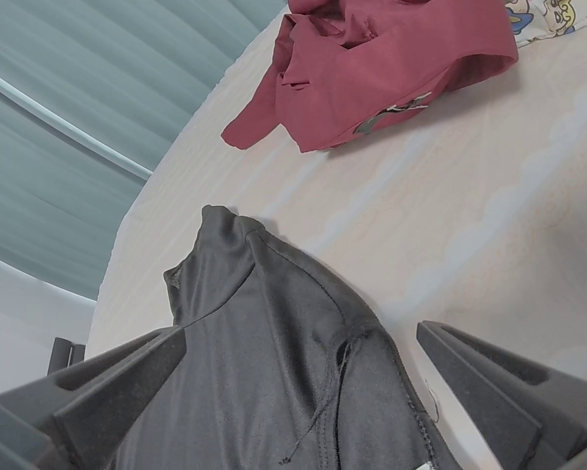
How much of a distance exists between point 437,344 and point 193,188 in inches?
19.52

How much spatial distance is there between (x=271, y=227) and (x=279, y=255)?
0.050m

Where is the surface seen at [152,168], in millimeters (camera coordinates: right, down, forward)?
(-889, -396, 1432)

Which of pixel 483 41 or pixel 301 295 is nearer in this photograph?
pixel 483 41

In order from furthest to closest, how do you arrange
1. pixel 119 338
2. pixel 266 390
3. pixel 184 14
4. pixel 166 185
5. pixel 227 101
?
pixel 184 14
pixel 166 185
pixel 227 101
pixel 119 338
pixel 266 390

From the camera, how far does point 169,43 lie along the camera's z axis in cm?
99.2

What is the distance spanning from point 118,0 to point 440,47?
159.7 cm

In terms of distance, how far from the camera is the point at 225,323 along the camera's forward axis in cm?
22.2

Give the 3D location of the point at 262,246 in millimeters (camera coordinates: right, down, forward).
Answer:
(-26, 10, 216)

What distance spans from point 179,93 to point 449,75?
1.440m

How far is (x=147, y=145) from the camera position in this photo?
1.331m

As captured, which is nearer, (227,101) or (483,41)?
(483,41)

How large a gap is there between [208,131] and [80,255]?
1.999 m

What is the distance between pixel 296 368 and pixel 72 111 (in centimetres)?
178.8

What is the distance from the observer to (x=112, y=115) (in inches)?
45.93

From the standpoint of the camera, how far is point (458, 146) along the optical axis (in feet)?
0.452

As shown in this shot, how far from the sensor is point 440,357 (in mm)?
80

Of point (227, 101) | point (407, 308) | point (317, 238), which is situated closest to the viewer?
point (407, 308)

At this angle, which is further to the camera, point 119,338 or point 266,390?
point 119,338

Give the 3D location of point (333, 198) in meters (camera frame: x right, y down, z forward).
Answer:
(0.033, -0.029, 0.202)

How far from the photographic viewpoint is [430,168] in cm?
14.9

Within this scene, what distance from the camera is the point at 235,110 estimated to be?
51.1 cm

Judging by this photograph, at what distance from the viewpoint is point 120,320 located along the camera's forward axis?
0.545m
